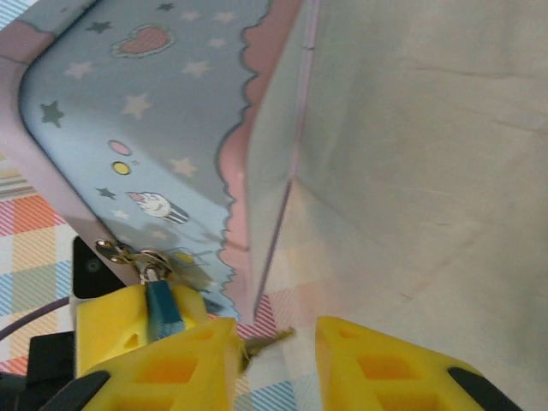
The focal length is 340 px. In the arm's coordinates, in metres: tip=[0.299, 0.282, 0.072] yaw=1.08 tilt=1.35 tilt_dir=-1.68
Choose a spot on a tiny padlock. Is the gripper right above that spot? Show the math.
Tiny padlock: pixel (161, 310)
Spot straight below the gripper: (467, 284)
Offset right in the picture: about -0.028 m
Offset up in the picture: about -0.024 m
Picture right, in the arm's axes = (cos(yaw), sin(yaw)) = (cos(1.08), sin(1.08)) = (0.471, 0.882)
Picture up, in the arm's axes = (-sin(yaw), cos(yaw)) = (-0.882, 0.471)
Move = offset right * picture right + offset up * picture up = -0.028 * (0.471, 0.882) + (-0.024) * (-0.882, 0.471) = (0.008, -0.036) m
Target = tip + move = (0.299, 0.282) + (0.008, -0.036) = (0.307, 0.246) m
Length of the move = sqrt(0.008^2 + (-0.036)^2) = 0.037 m
Lined up (within 0.02 m)? 0.037 >= 0.02, so no
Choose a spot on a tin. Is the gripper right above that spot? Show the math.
Tin: pixel (145, 111)
Spot straight below the gripper: (467, 284)
Offset right in the picture: about -0.044 m
Offset up in the picture: about 0.047 m
Picture right, in the arm's axes = (cos(yaw), sin(yaw)) = (cos(1.08), sin(1.08)) = (0.471, 0.882)
Picture up, in the arm's axes = (-sin(yaw), cos(yaw)) = (-0.882, 0.471)
Move = offset right * picture right + offset up * picture up = -0.044 * (0.471, 0.882) + 0.047 * (-0.882, 0.471) = (-0.062, -0.017) m
Target = tip + move = (0.299, 0.282) + (-0.062, -0.017) = (0.237, 0.265) m
Length of the move = sqrt((-0.062)^2 + (-0.017)^2) = 0.064 m
Lined up (within 0.02 m)? 0.064 >= 0.02, so no
